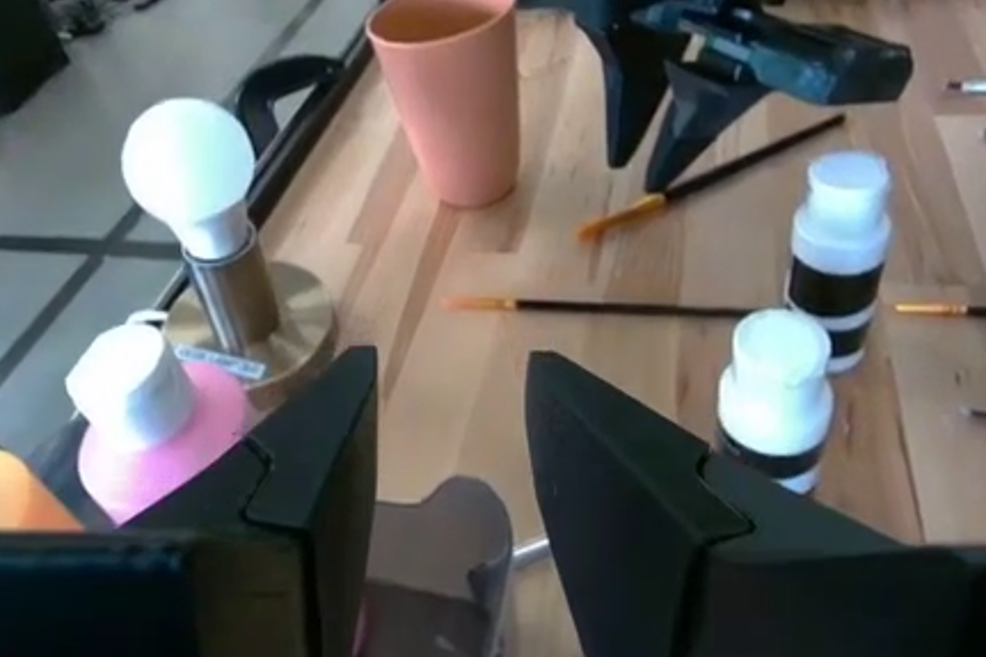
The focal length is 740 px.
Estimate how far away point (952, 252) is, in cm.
35.6
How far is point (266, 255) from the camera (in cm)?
49.6
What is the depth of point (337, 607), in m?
0.074
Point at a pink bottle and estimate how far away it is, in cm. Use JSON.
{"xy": [168, 410], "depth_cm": 19.6}
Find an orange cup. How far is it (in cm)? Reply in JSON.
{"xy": [447, 69], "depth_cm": 39.8}
